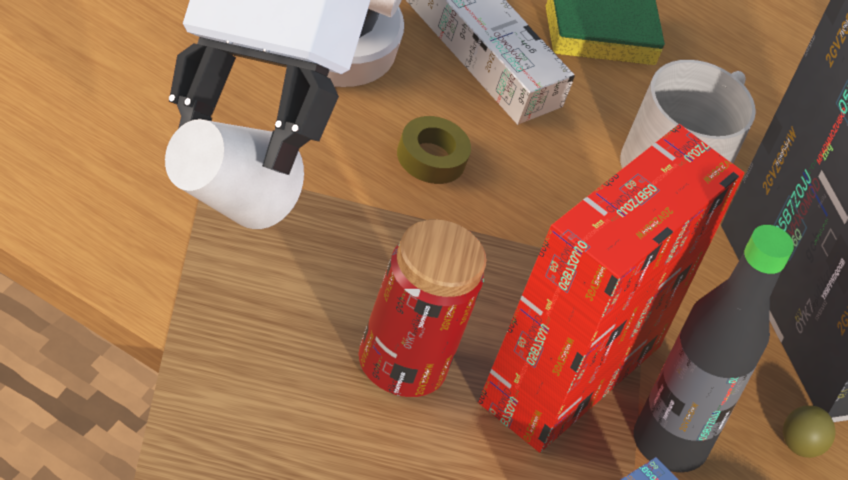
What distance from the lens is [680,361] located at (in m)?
1.87

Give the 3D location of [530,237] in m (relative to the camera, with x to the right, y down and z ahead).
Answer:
(0.085, -0.002, 2.068)

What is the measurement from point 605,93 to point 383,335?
16.24 inches

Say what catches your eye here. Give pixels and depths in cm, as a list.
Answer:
- box (608, 286): 178.7 cm
- jar (422, 308): 184.7 cm

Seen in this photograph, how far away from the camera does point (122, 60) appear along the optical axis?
2090 millimetres

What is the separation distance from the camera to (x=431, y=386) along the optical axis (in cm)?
192.0

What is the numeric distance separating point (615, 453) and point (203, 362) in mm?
315

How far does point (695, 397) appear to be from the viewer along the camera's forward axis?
1.88 meters

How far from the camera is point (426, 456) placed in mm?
1895

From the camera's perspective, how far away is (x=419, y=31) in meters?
2.20

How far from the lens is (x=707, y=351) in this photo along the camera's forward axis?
6.056ft

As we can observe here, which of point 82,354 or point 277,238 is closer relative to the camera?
point 277,238

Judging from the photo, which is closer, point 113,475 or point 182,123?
point 182,123

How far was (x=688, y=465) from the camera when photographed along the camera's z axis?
193.8 cm

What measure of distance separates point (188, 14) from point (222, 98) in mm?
234

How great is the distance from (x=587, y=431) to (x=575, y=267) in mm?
195

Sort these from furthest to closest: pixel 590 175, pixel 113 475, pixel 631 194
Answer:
pixel 113 475 → pixel 590 175 → pixel 631 194

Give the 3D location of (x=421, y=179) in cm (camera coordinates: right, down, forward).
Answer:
(-0.2, -4.9, 208.0)
